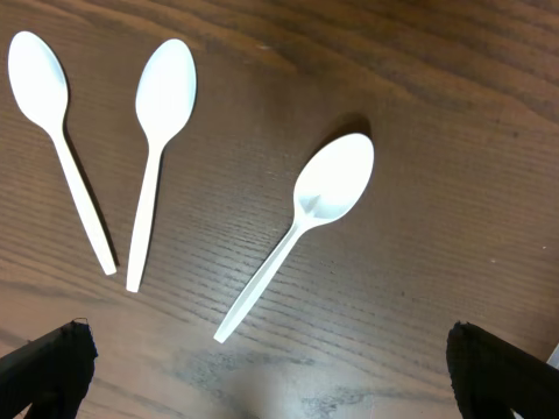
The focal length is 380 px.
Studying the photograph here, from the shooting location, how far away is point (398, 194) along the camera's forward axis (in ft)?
0.780

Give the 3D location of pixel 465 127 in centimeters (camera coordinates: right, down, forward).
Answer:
(11.0, -4.9, 22.8)

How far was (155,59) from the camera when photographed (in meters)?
0.233

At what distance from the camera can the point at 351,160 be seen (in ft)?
0.729

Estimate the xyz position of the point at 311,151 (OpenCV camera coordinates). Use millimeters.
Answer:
(20, -36, 237)

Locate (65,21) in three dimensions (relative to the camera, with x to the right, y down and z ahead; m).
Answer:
(-0.136, -0.120, 0.234)

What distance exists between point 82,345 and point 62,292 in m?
0.209

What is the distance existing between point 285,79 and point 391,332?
17.7cm

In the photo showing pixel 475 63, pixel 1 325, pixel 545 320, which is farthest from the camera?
pixel 1 325

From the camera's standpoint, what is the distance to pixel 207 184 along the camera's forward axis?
0.245 metres

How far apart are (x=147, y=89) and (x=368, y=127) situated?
0.140 m

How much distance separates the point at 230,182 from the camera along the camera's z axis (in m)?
0.244

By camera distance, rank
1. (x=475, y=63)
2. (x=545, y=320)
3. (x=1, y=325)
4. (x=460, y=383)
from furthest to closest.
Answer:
(x=1, y=325) → (x=545, y=320) → (x=475, y=63) → (x=460, y=383)

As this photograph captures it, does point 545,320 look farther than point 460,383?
Yes

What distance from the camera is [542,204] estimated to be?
232mm

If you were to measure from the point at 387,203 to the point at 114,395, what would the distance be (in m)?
0.243

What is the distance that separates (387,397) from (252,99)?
0.220 meters

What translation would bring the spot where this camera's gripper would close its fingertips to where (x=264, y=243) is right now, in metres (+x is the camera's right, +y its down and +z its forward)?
(-0.006, -0.011, 0.154)

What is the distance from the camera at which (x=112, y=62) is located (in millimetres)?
237

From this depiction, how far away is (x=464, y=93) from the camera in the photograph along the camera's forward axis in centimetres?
22.5

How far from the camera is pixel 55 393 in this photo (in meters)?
0.082

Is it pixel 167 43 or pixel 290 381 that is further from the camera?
pixel 290 381

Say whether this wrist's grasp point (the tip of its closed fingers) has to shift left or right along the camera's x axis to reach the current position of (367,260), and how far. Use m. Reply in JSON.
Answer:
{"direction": "right", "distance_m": 0.061}

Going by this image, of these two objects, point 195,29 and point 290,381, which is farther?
point 290,381

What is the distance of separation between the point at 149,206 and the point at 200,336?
0.322ft

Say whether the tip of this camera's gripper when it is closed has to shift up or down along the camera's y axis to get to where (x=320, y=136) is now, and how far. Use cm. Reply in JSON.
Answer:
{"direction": "up", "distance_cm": 7.9}

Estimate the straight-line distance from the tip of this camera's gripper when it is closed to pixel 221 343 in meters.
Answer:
0.184
